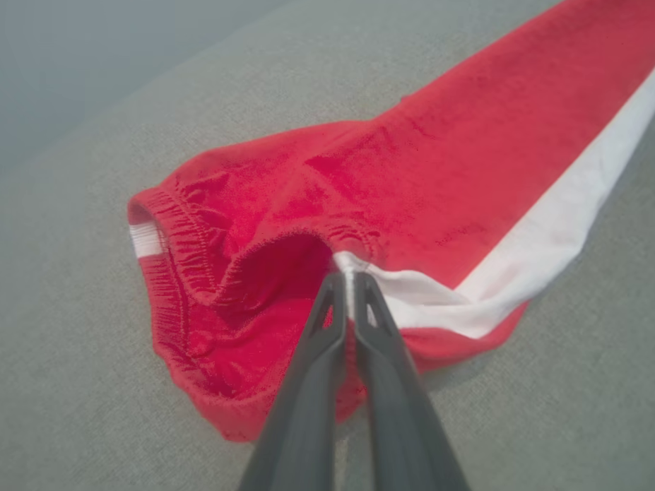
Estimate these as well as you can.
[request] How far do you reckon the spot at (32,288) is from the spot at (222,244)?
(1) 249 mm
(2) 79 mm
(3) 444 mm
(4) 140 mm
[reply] (4) 140 mm
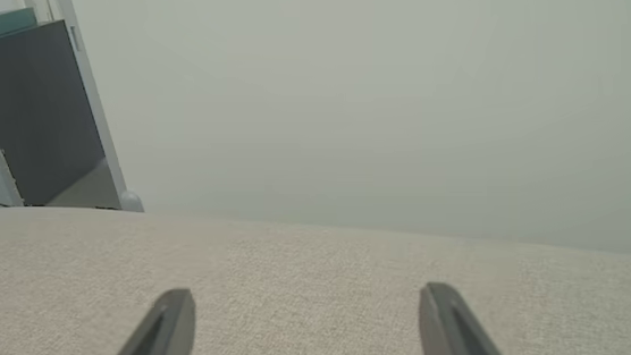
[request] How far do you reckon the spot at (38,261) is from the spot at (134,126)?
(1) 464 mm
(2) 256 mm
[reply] (1) 464 mm
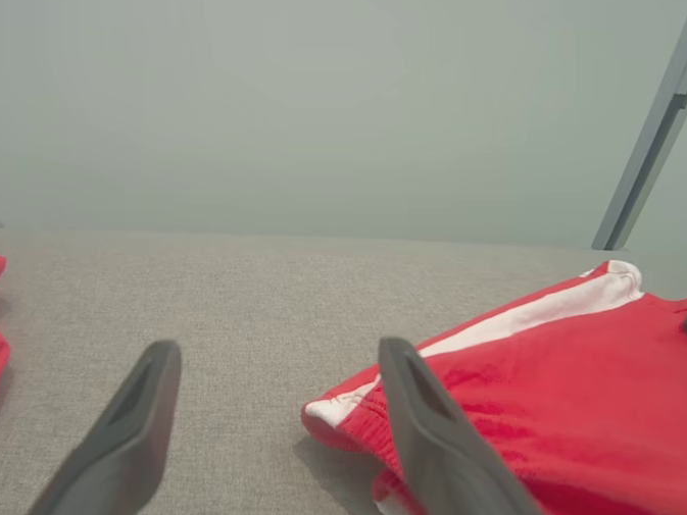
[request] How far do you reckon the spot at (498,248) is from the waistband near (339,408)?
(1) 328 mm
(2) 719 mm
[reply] (1) 328 mm
